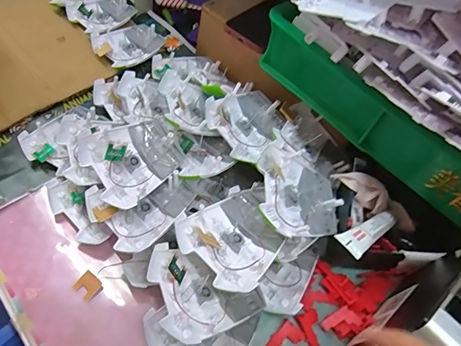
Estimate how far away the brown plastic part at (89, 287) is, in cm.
39.8
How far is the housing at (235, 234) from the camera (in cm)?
37.1
